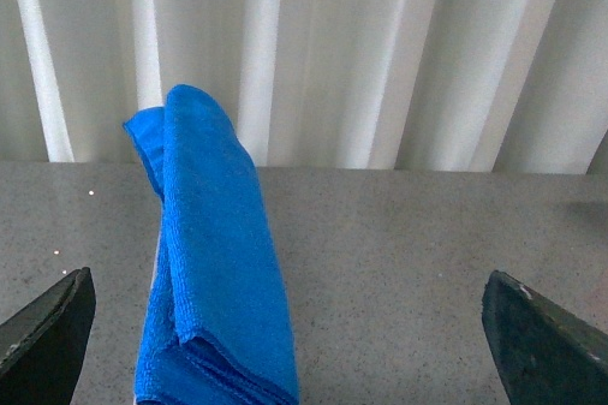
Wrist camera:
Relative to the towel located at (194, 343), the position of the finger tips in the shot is higher.
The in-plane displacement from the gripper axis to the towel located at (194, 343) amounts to 31 millimeters to the left and 117 millimeters down.
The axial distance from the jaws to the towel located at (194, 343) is 92 millimeters.
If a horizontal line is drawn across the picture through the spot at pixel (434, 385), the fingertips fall above it.
